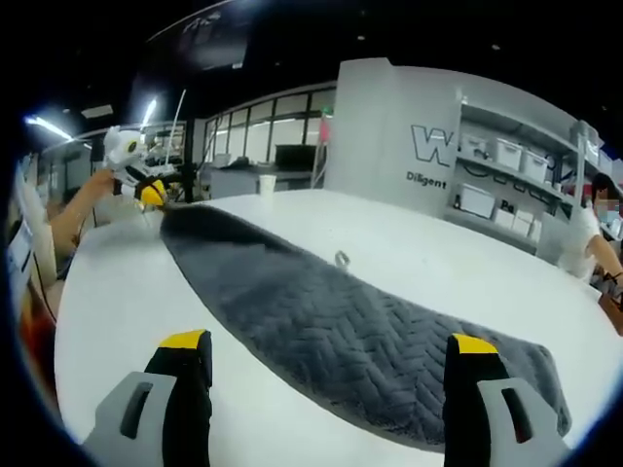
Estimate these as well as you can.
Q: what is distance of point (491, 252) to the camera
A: The camera is 51.8 cm from point (491, 252).
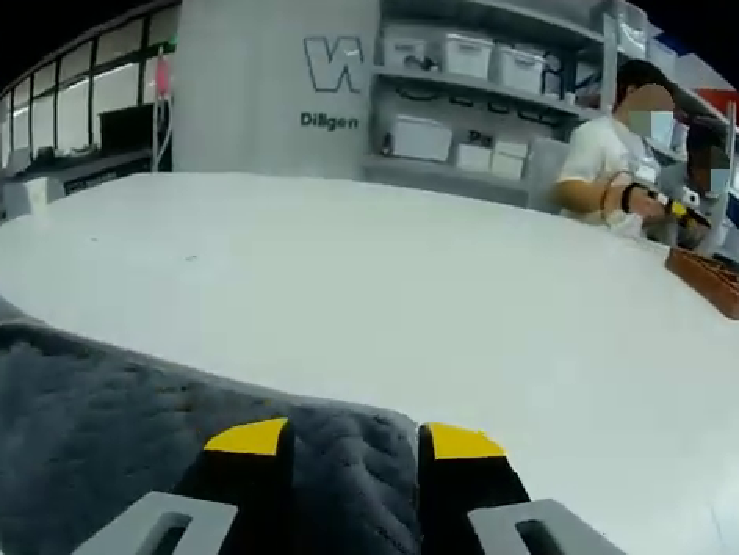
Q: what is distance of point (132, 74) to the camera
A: The camera is 254.0 cm from point (132, 74).
